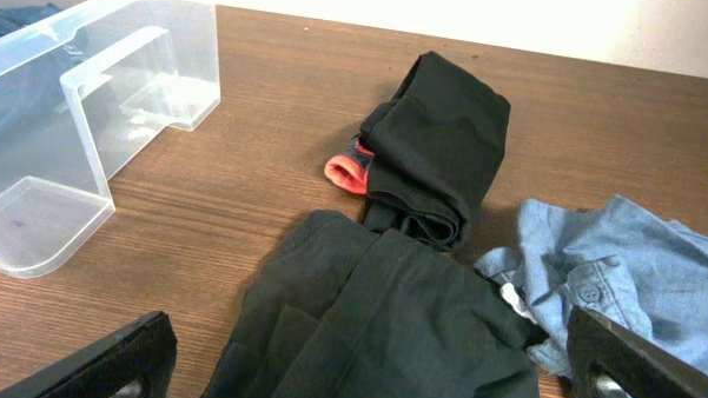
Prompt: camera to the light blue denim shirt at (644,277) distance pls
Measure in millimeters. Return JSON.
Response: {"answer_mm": 226}

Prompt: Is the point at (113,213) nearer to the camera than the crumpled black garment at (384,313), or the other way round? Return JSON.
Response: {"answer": "crumpled black garment at (384,313)"}

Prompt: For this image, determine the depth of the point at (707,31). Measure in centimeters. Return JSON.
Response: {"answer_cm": 52.0}

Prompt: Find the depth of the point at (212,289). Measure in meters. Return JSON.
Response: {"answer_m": 0.249}

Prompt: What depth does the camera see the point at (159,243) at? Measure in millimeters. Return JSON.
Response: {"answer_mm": 269}

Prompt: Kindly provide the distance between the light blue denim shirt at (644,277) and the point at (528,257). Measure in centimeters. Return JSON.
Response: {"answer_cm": 6.8}

